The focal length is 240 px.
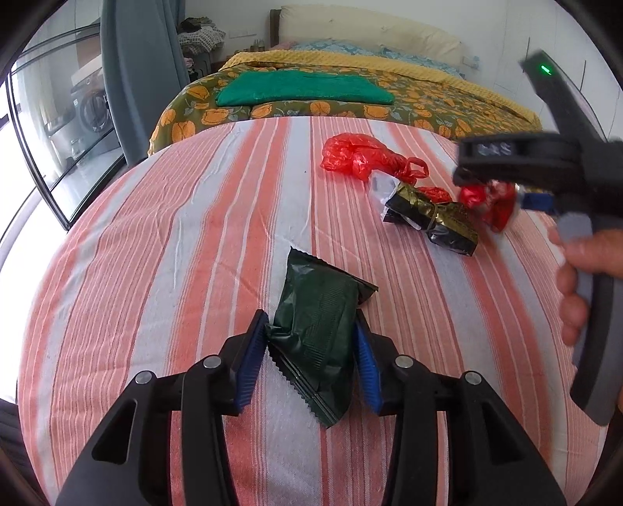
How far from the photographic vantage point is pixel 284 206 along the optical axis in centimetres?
18.1

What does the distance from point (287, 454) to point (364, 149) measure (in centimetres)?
22.2

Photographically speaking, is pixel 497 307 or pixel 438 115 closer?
pixel 497 307

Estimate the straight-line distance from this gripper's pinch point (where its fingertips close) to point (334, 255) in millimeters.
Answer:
47

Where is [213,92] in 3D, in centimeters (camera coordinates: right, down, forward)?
(-19.6, -34.1, 36.3)

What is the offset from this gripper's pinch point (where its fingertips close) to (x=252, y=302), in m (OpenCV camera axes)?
(-0.033, -0.012, 0.000)

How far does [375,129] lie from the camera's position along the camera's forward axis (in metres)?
0.29

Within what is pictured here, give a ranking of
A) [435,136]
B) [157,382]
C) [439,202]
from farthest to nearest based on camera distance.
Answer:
[435,136]
[439,202]
[157,382]

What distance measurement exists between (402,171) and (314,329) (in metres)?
0.16

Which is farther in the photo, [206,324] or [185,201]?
[185,201]

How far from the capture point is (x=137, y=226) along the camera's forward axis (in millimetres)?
164

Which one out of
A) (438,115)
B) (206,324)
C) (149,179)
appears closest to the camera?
(206,324)

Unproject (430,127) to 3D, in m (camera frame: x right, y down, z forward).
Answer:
(0.212, -0.239, 0.336)

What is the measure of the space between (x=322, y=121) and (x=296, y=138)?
7.3cm

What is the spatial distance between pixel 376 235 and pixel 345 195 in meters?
0.05

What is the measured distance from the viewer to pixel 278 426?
9.1 centimetres

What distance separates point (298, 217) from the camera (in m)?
0.17

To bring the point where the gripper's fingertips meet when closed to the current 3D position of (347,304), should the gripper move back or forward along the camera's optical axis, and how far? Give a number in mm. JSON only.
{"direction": "back", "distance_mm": 22}

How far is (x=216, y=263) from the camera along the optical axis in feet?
0.48

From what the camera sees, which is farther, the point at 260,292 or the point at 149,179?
the point at 149,179

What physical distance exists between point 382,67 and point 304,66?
13.22 inches

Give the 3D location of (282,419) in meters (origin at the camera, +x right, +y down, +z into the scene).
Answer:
(-0.013, 0.074, 0.094)

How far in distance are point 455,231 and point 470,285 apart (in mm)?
40

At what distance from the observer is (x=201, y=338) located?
0.12m

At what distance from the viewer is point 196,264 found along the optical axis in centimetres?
14.5

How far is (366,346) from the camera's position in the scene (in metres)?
0.09

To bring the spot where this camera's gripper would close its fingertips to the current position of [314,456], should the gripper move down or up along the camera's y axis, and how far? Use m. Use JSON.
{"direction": "down", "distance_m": 0.055}
